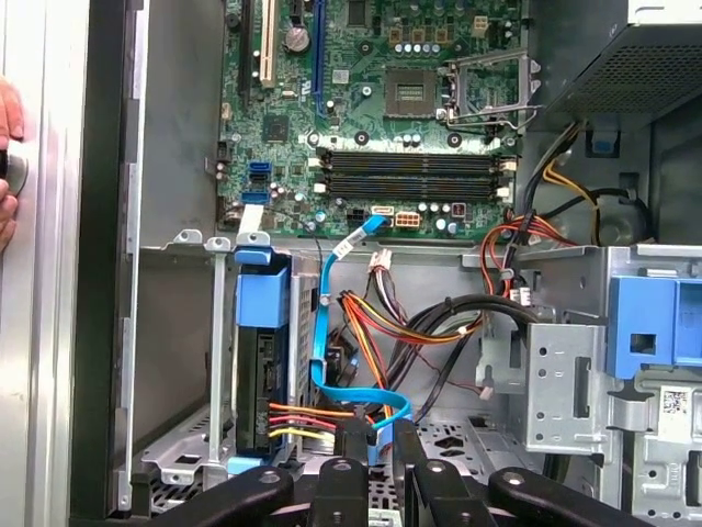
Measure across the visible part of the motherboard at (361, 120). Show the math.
Physical span ≈ 24.2 cm
Opposite edges: (222, 120), (522, 120)
Span in the image = 522 - 222 = 300 px
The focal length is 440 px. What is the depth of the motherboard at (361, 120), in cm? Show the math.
Depth = focal length · physical span / span in the image = 440 · 24.2 / 300 = 35.5 cm
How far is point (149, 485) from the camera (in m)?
0.210
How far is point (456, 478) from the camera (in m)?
0.105
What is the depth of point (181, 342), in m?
0.313
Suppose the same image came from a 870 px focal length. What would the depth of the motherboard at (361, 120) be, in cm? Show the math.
Depth = focal length · physical span / span in the image = 870 · 24.2 / 300 = 70.2 cm
